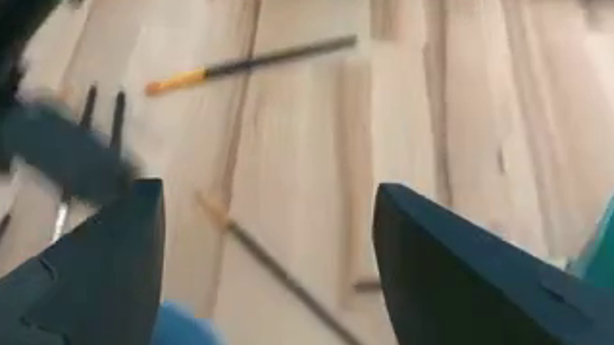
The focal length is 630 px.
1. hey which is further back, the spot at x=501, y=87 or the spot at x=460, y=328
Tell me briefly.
Looks like the spot at x=501, y=87.
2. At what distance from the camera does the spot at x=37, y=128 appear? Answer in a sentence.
It's roughly 170 millimeters from the lens.
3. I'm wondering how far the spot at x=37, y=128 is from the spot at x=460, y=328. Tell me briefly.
~133 millimeters
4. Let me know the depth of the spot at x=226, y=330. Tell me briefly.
362 millimeters or so.
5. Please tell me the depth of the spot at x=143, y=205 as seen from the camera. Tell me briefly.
Close to 90 millimeters.
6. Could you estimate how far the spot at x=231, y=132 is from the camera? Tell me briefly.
Approximately 438 millimeters.
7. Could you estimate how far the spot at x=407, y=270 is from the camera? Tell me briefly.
Roughly 96 millimeters.
